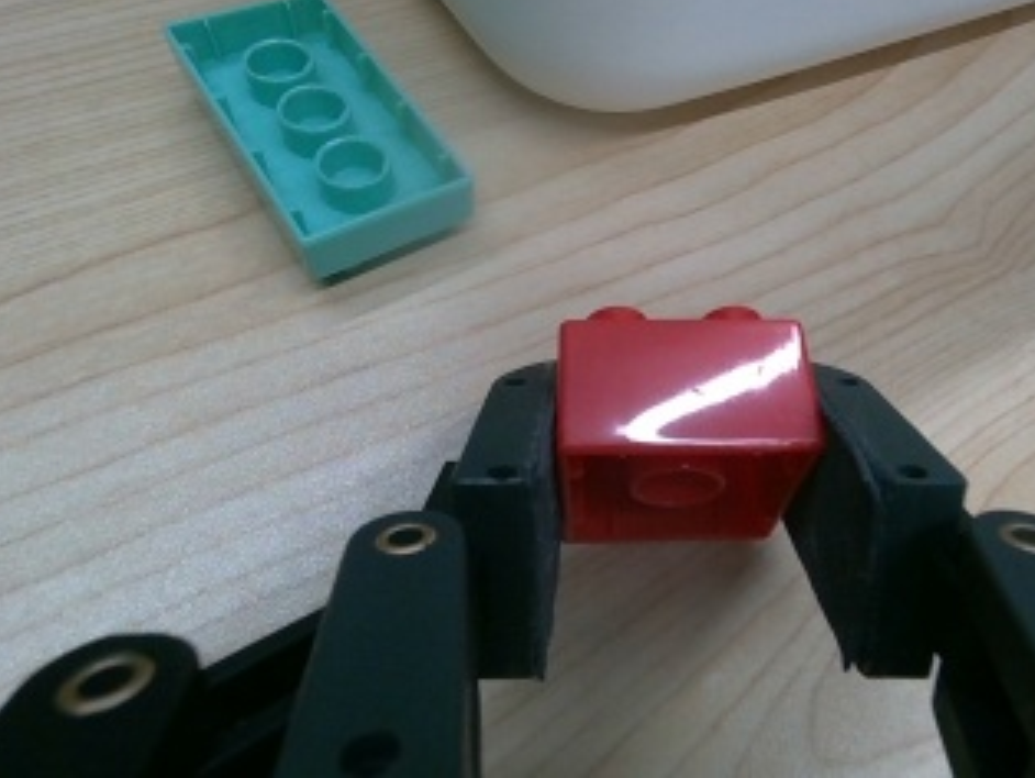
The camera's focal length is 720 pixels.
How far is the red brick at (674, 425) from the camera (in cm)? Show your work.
Physical size ≈ 3.0 cm
Opposite edges: (558, 425), (822, 425)
Size in pixels = 822 - 558 = 264 px
Distance = focal length * physical size / size in pixels = 720 * 3.0 / 264 = 8.2 cm
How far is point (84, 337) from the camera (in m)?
0.116
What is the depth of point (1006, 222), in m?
0.161
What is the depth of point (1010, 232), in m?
0.159
